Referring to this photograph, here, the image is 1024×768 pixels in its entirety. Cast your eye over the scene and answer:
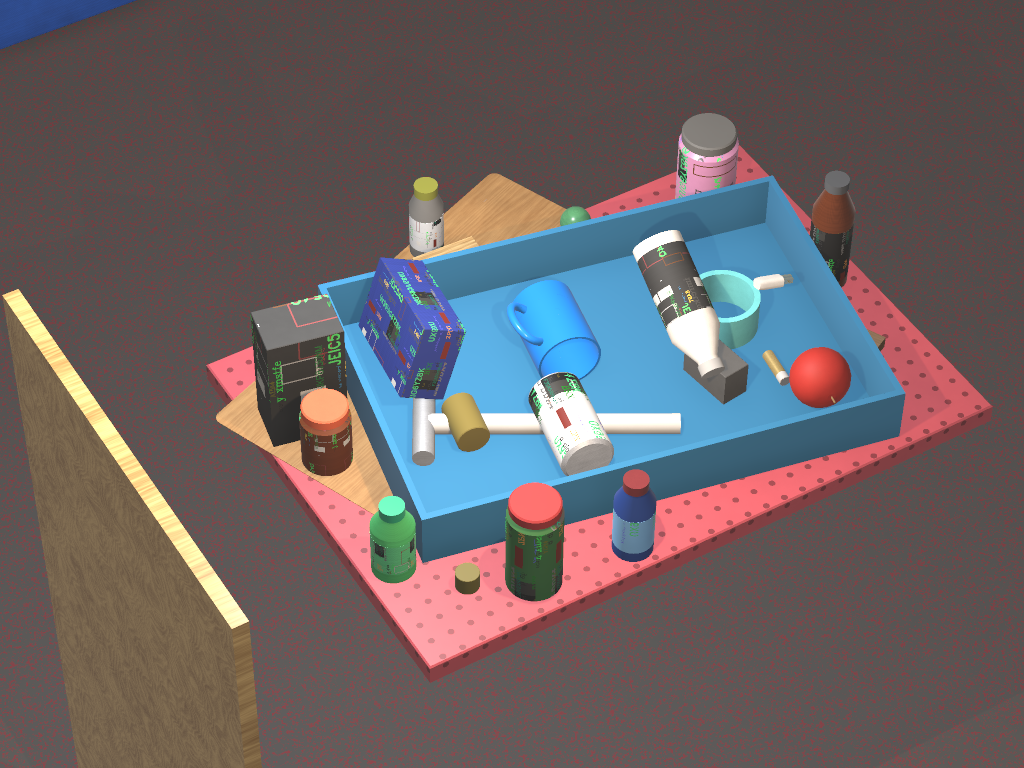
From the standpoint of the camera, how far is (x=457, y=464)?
3593mm

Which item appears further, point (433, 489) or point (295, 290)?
point (295, 290)

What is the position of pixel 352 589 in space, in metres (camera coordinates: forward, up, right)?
(4.448, -0.301, -0.233)

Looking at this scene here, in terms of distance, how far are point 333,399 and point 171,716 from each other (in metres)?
0.41

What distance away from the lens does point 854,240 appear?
496.3 centimetres

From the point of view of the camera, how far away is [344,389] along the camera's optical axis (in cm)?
358.5

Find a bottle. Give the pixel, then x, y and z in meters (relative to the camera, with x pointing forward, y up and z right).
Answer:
(834, 224), at (3.719, 0.195, 0.394)

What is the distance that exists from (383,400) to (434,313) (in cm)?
14.1

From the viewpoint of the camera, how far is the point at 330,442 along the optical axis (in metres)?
3.53

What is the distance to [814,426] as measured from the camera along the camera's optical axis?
140.30 inches

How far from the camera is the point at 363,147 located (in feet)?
16.76

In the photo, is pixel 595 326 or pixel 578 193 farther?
pixel 578 193

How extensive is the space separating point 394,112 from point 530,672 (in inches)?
48.14

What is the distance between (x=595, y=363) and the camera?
3675 millimetres

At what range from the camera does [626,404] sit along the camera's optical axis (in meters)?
3.66

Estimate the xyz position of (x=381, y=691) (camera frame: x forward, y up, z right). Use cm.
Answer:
(432.0, -43.7, -18.5)

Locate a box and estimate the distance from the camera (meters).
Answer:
(411, 328), 3.580 meters

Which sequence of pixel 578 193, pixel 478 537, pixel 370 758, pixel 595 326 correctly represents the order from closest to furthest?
pixel 478 537
pixel 595 326
pixel 370 758
pixel 578 193

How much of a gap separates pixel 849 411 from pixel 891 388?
6.6 cm
